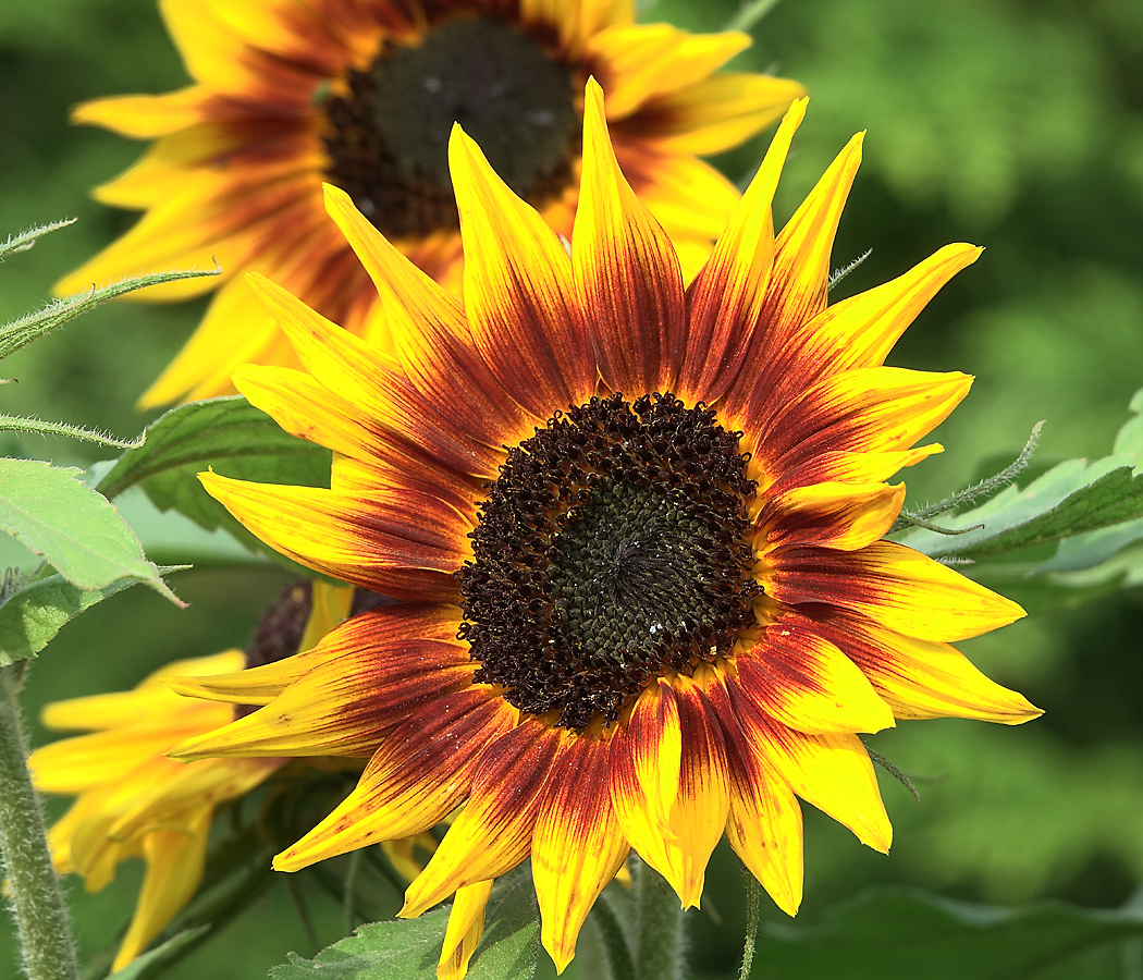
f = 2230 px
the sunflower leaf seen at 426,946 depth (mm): 325
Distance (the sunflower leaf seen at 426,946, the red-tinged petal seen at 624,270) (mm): 105
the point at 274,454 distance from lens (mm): 360
